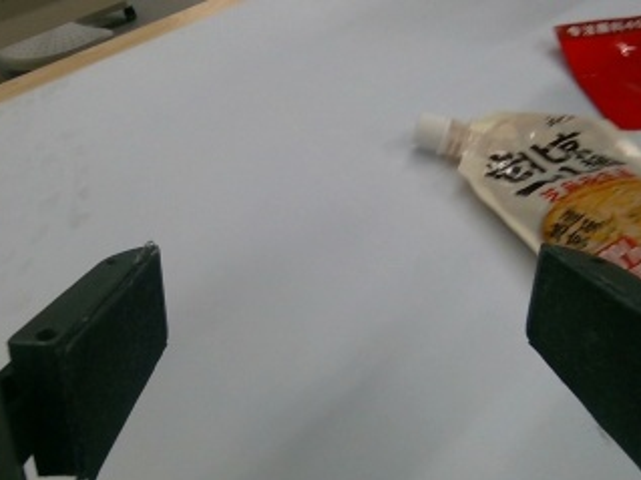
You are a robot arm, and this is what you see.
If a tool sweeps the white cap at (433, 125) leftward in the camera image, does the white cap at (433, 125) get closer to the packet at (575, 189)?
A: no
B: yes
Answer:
A
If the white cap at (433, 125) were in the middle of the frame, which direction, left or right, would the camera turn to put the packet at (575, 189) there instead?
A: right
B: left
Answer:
A
